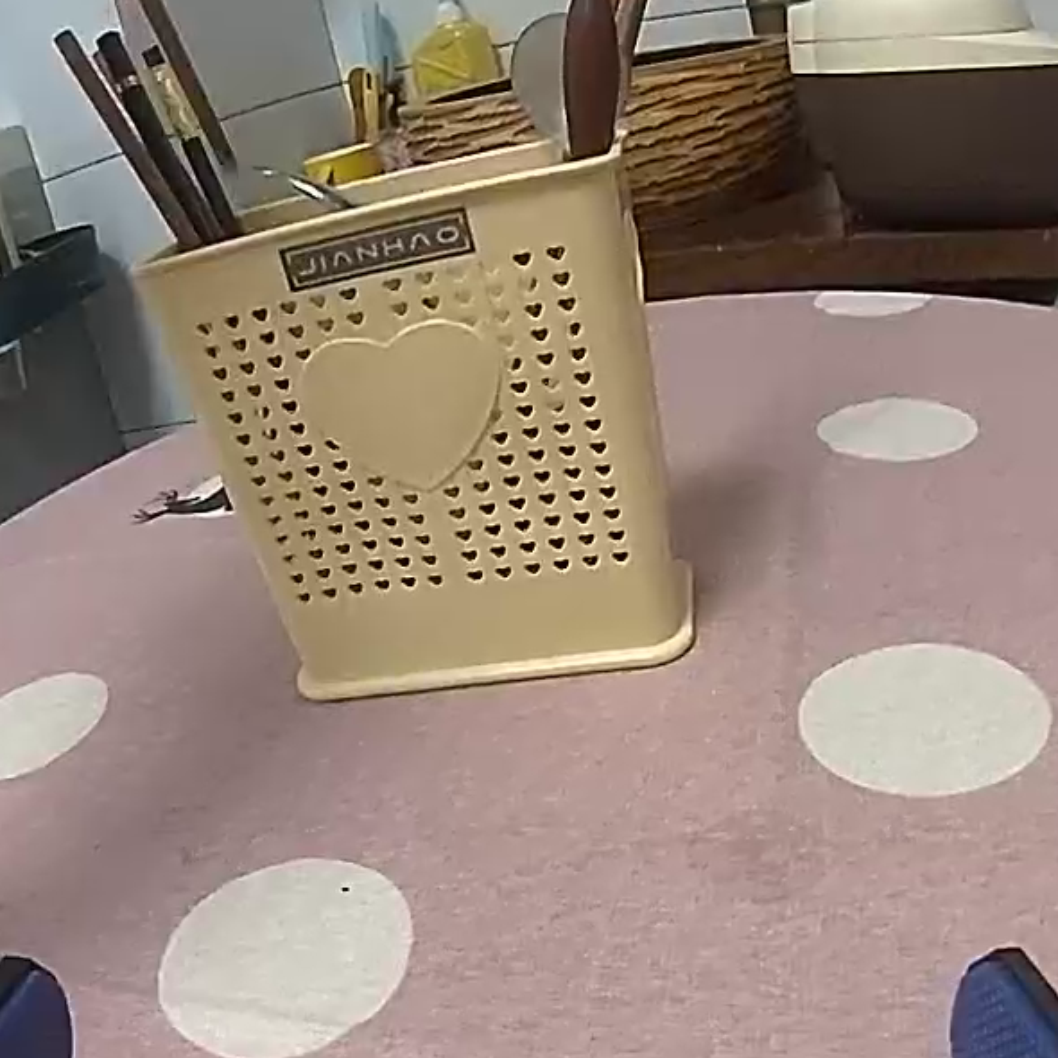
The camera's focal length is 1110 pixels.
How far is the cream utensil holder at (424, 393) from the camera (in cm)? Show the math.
Real size ≈ 12.9 cm
Opposite edges: (225, 477), (653, 391)
Size in pixels = √((653 - 225)² + (477 - 391)²) = 437 px
Depth = focal length · real size / size in pixels = 1110 · 12.9 / 437 = 32.8 cm
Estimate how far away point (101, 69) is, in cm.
30.8
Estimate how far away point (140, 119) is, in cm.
31.4
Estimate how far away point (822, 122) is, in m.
0.73
